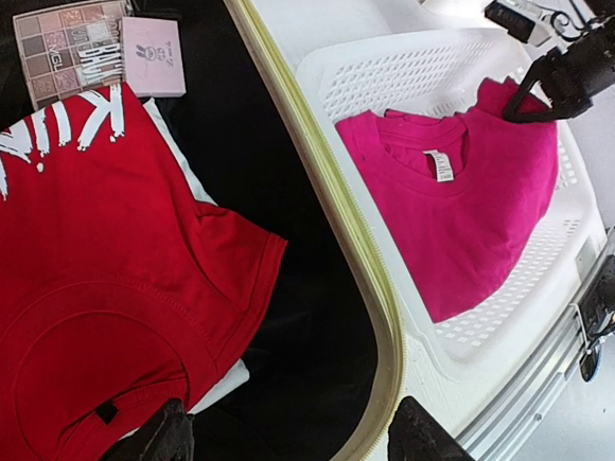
distance from camera to point x=511, y=404 ... 0.368 meters.
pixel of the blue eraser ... No blue eraser visible.
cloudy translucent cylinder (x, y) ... No cloudy translucent cylinder in this image.
red shirt (x, y) ... x=81, y=279
